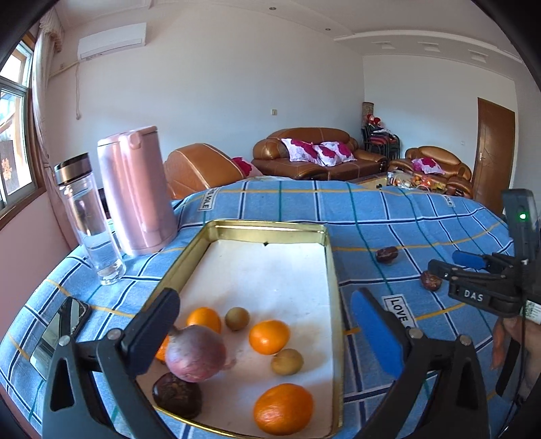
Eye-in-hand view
In this picture, how far from the camera is the dark brown fruit at (177, 395)? Give it in cm. -> 11.7 centimeters
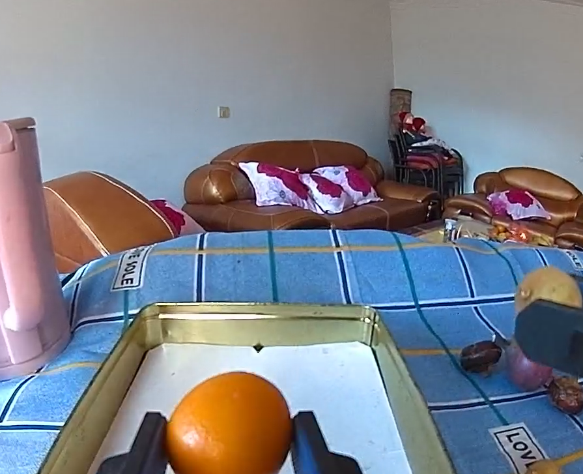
In this picture, how far from the camera is point (184, 349)? Give it in cm. -> 31.6 centimeters
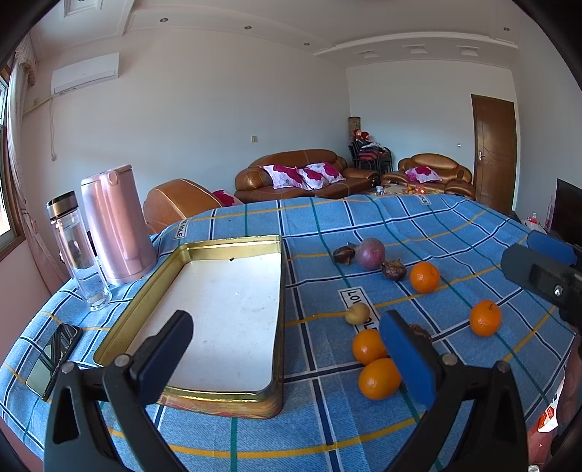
In this picture, how far from the camera is the purple round fruit at (370, 253)? Give it in cm. -> 32.8 centimeters
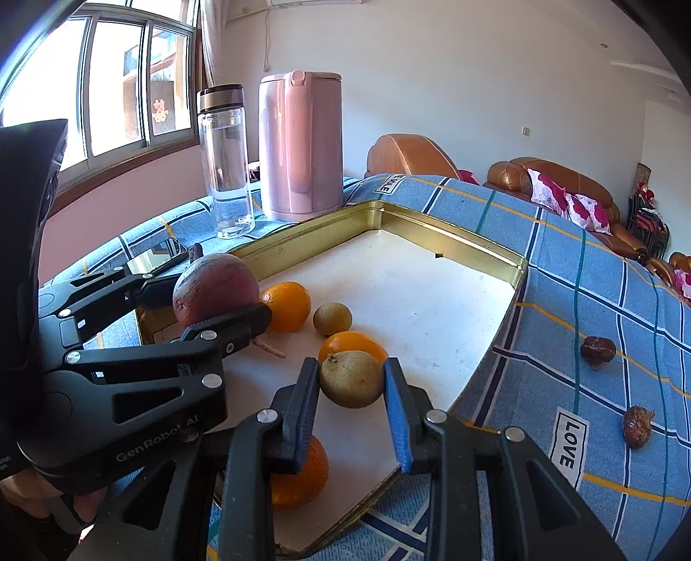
In this picture, how far from the camera is the small brown-green fruit at (352, 378)? Give it in cm. -> 10.3 centimeters
